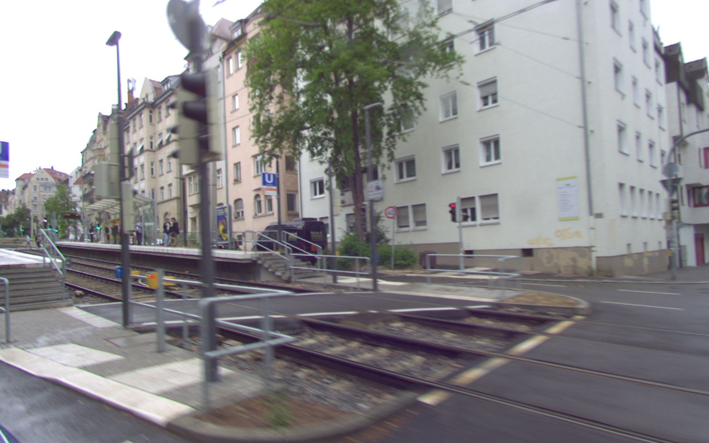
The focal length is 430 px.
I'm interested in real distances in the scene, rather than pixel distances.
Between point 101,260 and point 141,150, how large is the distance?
25853 mm

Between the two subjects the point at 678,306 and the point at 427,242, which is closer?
the point at 678,306

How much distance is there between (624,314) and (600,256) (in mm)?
10504

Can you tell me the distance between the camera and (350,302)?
34.0 ft

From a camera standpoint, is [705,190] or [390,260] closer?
[390,260]

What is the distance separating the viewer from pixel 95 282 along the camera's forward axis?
17546 mm

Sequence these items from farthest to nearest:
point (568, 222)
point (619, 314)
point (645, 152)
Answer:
point (645, 152) → point (568, 222) → point (619, 314)

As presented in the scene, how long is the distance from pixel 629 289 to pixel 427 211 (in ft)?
37.4

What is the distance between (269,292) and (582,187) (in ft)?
44.3

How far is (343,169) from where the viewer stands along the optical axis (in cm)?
2350

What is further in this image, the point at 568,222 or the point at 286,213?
the point at 286,213

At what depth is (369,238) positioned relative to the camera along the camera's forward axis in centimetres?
2294

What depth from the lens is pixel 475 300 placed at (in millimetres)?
10266

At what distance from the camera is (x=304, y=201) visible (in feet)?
103

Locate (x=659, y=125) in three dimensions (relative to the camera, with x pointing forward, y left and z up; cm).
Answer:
(2735, -1917, 583)

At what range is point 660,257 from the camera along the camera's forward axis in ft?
76.9

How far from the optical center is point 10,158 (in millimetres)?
11695

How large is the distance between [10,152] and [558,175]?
19.7 m

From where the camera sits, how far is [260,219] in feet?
118

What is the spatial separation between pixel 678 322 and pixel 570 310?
1616mm

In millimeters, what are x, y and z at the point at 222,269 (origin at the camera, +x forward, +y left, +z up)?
(18905, 5938, -2109)

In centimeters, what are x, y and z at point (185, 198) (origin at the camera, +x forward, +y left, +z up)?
(4981, 1991, 260)

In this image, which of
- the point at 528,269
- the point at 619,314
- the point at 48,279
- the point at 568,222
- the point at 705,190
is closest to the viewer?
the point at 619,314
